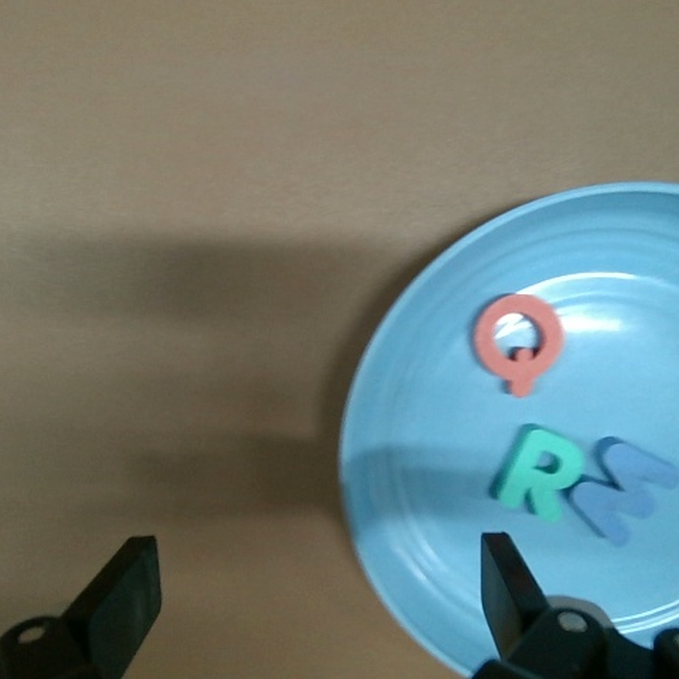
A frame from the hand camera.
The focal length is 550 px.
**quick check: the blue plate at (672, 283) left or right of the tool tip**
right

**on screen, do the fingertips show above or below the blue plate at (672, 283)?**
below

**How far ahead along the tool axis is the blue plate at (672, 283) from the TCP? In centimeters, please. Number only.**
4

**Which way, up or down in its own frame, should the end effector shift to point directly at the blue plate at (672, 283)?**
up

